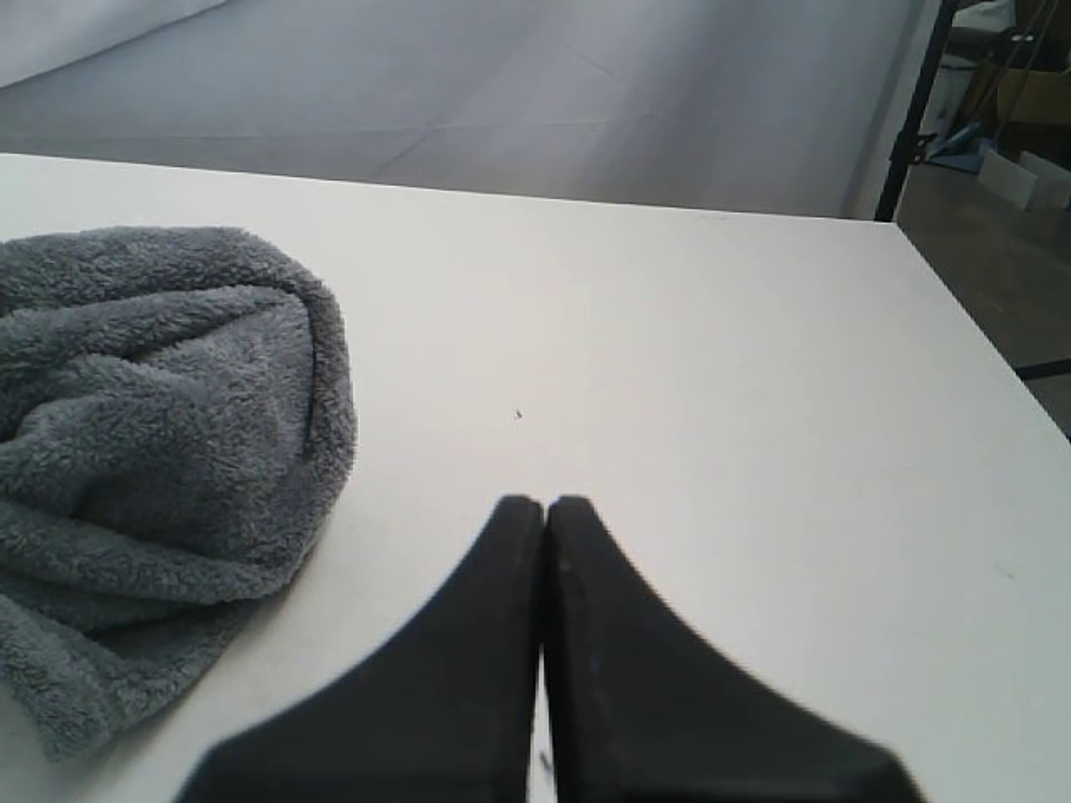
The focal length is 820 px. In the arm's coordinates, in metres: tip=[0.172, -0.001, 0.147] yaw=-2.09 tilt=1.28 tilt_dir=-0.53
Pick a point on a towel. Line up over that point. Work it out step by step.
Towel: pixel (151, 435)
Going straight down, the gripper lands: below the image
Gap right in the image ≈ -0.108 m
Gap up in the image ≈ 0.109 m
Image right, in the arm's axes = (cos(yaw), sin(yaw)) = (cos(-2.09), sin(-2.09)) = (-0.496, -0.868)
Image up, in the arm's axes = (-sin(yaw), cos(yaw)) = (0.868, -0.496)
Move = gap right · image right + gap up · image up = -0.108 · (-0.496, -0.868) + 0.109 · (0.868, -0.496) = (0.148, 0.040) m
Target = tip + move = (0.172, -0.001) + (0.148, 0.040) = (0.320, 0.039) m
Distance to move = √(0.148² + 0.040²) = 0.153 m
Lined up already (within 0.02 m)? 0.153 ≥ 0.02, so no
